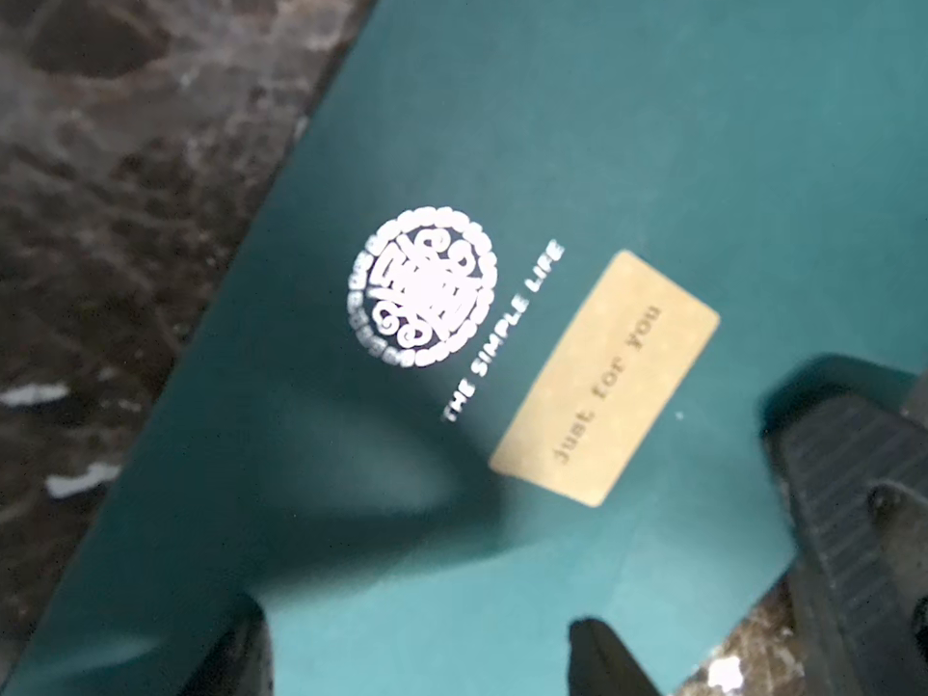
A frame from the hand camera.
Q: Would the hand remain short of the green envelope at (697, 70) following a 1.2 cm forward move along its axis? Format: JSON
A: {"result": true}
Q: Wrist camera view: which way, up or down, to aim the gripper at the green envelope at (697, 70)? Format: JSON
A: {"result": "up"}
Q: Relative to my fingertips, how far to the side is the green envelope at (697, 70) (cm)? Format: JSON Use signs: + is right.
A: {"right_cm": 3.9}
